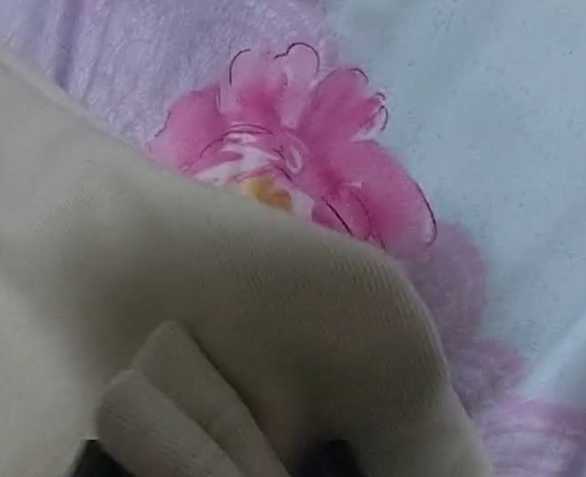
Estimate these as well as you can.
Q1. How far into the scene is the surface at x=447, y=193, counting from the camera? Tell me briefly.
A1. Looking through the camera, the surface at x=447, y=193 is about 10.6 cm away.

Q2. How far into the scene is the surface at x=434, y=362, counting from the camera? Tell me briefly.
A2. Looking through the camera, the surface at x=434, y=362 is about 9.7 cm away.

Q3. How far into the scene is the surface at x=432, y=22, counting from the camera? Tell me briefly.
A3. Looking through the camera, the surface at x=432, y=22 is about 10.9 cm away.

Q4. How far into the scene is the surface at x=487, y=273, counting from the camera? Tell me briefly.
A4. Looking through the camera, the surface at x=487, y=273 is about 10.3 cm away.

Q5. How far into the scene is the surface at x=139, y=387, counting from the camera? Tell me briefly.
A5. Looking through the camera, the surface at x=139, y=387 is about 9.5 cm away.

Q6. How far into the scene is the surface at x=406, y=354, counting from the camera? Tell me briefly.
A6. Looking through the camera, the surface at x=406, y=354 is about 9.7 cm away.

